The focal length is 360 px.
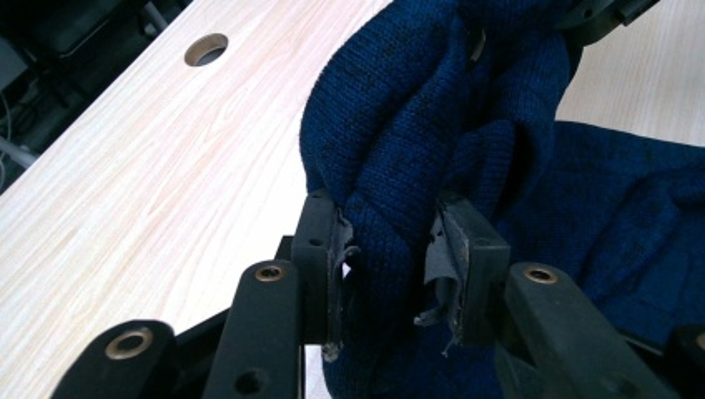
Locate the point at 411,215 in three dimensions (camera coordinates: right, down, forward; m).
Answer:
(0.015, 0.004, 0.090)

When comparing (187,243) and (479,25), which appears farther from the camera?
(187,243)

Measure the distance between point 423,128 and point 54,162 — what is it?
395 mm

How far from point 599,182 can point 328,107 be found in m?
0.183

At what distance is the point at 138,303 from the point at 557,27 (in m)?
0.278

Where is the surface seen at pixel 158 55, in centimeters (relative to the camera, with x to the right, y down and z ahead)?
(-21.2, -15.8, 39.3)

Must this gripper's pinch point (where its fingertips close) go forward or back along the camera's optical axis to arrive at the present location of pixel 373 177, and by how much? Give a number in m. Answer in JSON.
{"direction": "back", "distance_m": 0.022}

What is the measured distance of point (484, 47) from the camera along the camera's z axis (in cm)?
10.7

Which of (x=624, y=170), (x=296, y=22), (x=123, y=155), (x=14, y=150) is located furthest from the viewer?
(x=14, y=150)

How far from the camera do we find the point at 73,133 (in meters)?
0.357

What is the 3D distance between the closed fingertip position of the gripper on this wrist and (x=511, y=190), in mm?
47

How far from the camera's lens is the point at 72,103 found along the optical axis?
1.572 meters

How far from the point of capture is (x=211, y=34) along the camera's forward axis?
1.274ft

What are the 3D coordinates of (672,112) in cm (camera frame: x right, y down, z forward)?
(19.8, -5.4, 22.1)

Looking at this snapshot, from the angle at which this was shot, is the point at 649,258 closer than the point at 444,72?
No

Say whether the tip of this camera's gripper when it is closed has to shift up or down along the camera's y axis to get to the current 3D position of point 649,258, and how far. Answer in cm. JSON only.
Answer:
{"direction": "down", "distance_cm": 2.2}

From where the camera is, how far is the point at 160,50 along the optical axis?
1.303 ft

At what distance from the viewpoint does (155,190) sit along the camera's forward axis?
0.948 feet

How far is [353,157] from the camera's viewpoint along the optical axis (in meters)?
0.092

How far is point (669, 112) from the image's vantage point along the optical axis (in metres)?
0.222

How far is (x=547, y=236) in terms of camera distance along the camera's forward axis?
0.196m

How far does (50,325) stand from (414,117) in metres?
0.295

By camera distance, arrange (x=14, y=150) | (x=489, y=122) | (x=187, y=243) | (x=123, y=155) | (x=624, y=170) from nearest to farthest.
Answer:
(x=489, y=122) < (x=624, y=170) < (x=187, y=243) < (x=123, y=155) < (x=14, y=150)

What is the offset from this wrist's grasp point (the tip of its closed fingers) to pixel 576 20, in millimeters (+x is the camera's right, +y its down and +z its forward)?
(77, -77, 25)

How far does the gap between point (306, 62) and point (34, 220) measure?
27.2cm

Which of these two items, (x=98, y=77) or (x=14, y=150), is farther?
(x=98, y=77)

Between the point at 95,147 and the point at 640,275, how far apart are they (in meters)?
0.428
